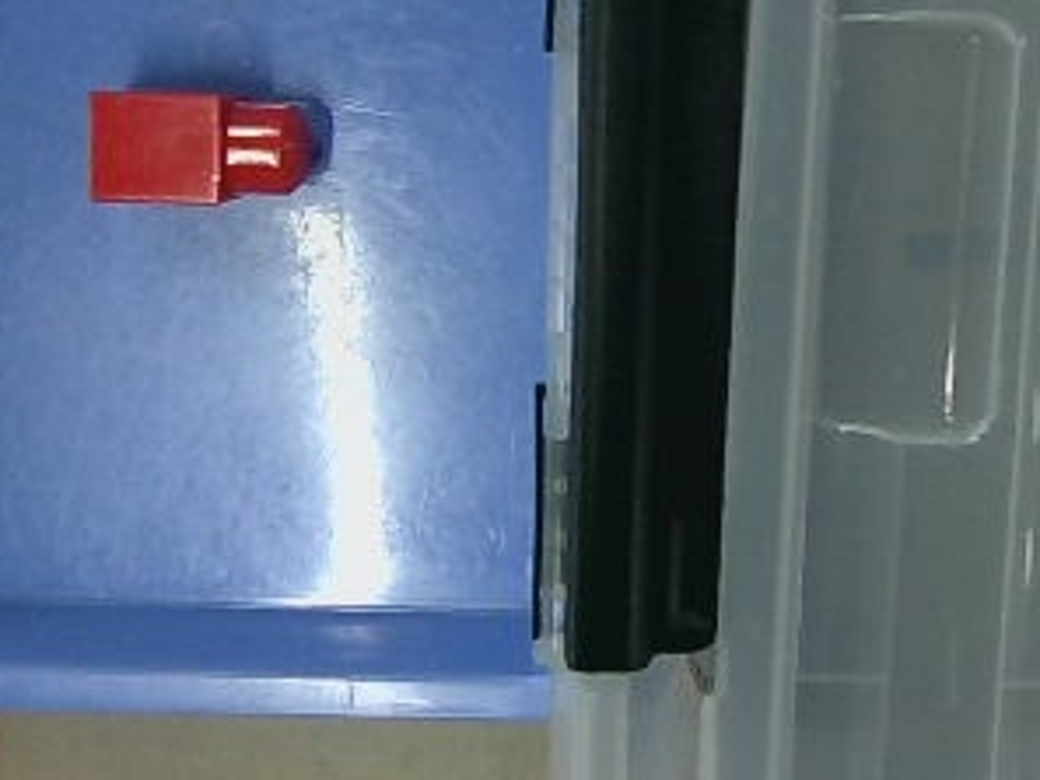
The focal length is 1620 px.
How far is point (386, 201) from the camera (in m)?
0.48
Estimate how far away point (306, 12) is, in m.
0.48
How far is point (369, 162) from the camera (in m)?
0.48
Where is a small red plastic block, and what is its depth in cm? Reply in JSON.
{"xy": [162, 145], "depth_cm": 44.9}
